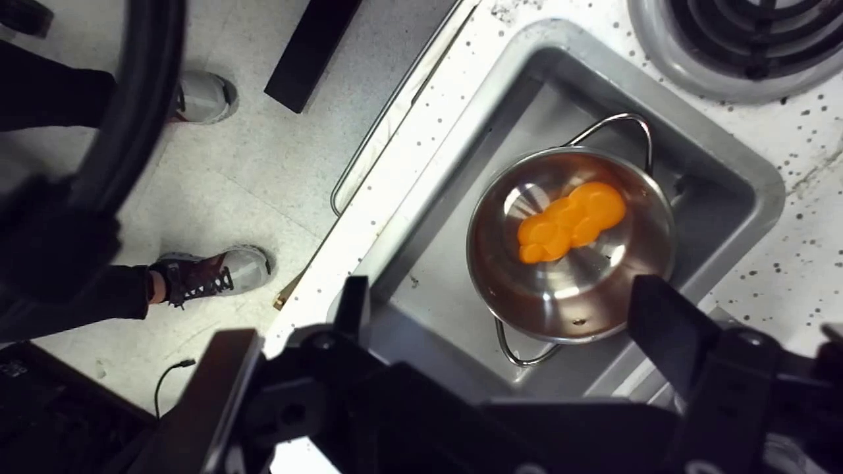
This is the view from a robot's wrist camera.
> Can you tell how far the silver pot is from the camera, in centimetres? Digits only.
34
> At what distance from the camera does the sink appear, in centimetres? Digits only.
39
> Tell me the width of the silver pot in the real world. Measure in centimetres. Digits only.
13
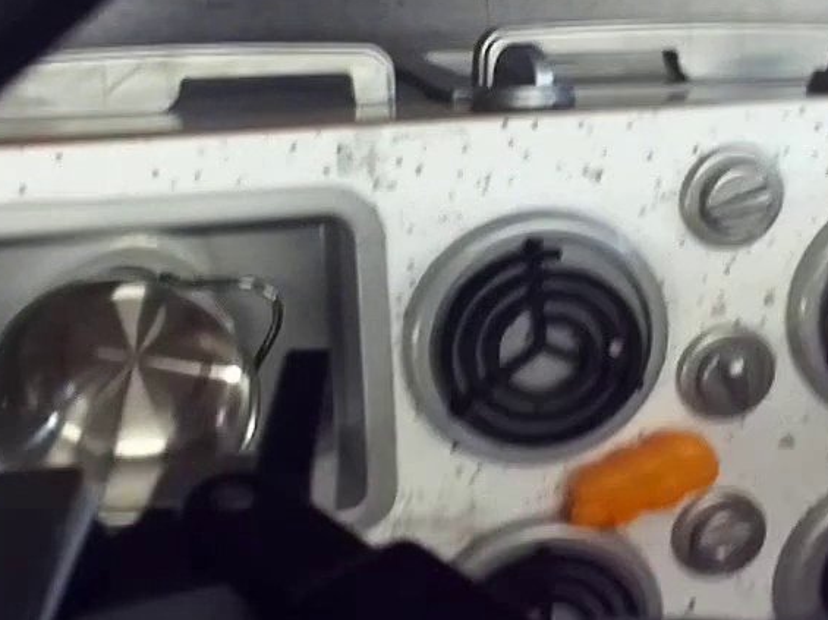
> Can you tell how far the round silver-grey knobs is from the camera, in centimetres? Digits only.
58
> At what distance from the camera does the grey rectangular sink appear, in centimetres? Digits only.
53
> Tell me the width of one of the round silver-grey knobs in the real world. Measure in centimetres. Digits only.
5
